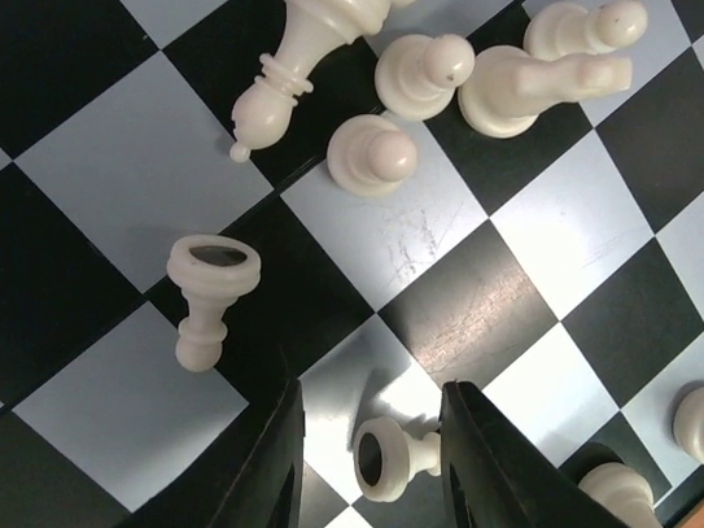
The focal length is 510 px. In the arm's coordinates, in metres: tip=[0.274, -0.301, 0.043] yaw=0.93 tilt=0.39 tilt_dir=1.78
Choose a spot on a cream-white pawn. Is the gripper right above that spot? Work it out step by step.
Cream-white pawn: pixel (394, 457)
Spot straight below the gripper: (357, 383)
Error right in the image ~ 0.004 m
Error up in the image ~ -0.011 m
Image right, in the arm's axes = (cos(yaw), sin(yaw)) = (cos(0.93), sin(0.93)) = (0.598, 0.802)
Image up, in the arm's axes = (-sin(yaw), cos(yaw)) = (-0.802, 0.598)
Move = error right * image right + error up * image up = 0.004 * (0.598, 0.802) + (-0.011) * (-0.802, 0.598) = (0.011, -0.003) m
New position = tip + move = (0.274, -0.301) + (0.011, -0.003) = (0.285, -0.304) m
Distance to move = sqrt(0.011**2 + (-0.003)**2) = 0.011 m
Lined up (within 0.02 m)? 0.011 < 0.02, so yes
